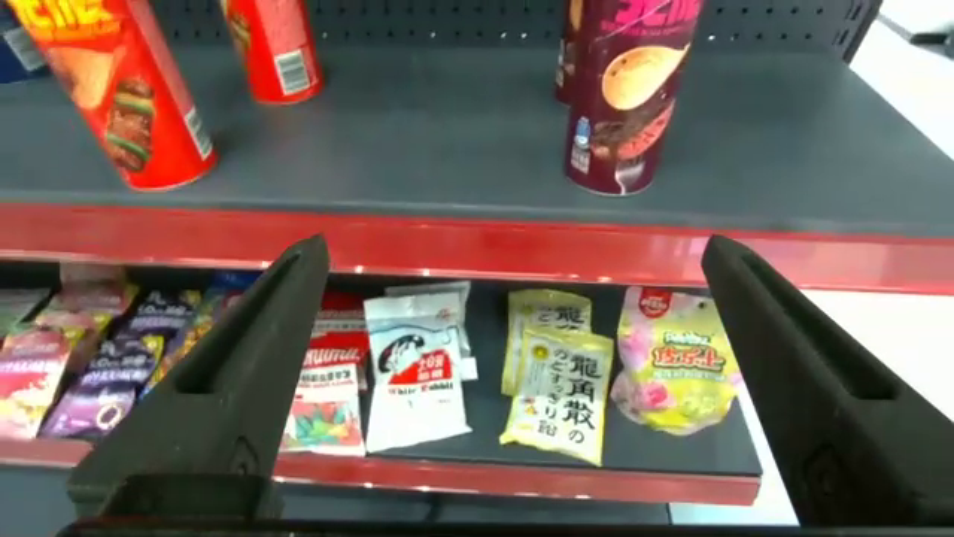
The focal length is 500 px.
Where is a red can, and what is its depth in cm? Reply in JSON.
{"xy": [266, 23], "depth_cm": 42.0}
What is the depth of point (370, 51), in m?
0.553
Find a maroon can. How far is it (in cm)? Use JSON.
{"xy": [634, 42], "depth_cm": 27.3}
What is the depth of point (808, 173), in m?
0.372
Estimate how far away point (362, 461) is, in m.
0.662
